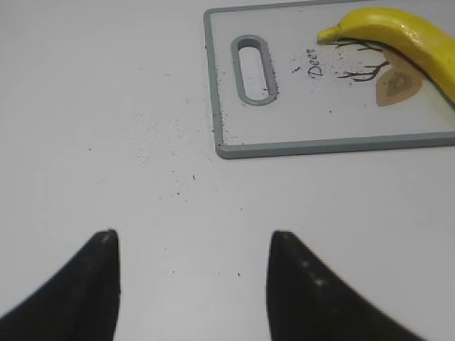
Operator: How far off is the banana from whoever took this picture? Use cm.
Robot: 45.4
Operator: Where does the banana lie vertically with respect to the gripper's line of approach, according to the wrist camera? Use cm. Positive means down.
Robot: -0.2
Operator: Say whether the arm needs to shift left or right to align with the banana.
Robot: right
